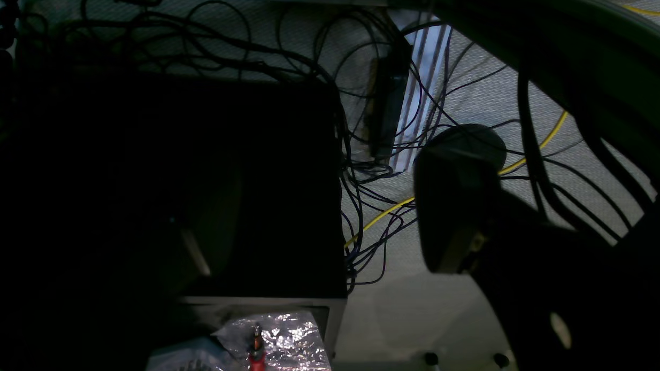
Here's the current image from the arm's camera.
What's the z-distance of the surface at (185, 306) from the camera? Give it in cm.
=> 26.2 centimetres
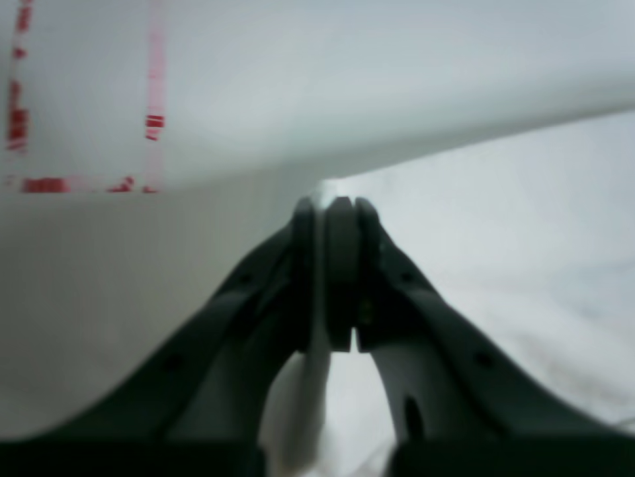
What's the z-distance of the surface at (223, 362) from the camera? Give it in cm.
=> 6.7 centimetres
